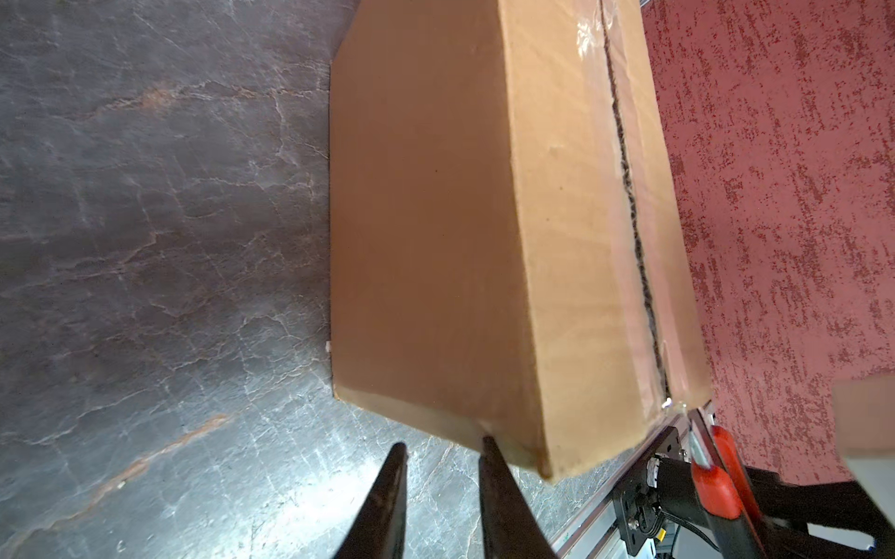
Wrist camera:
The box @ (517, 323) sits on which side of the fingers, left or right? right
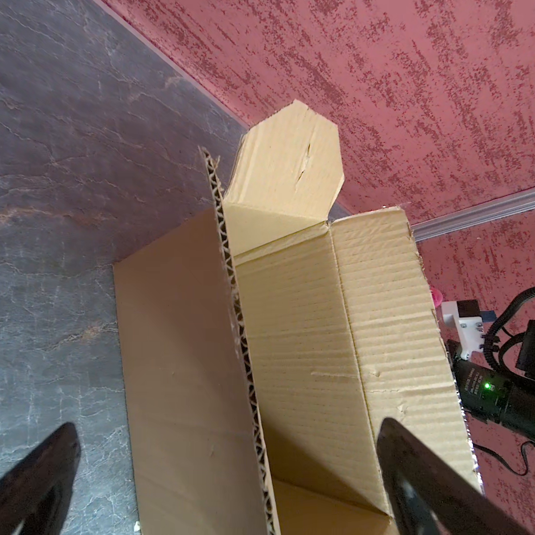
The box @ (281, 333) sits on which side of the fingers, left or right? right
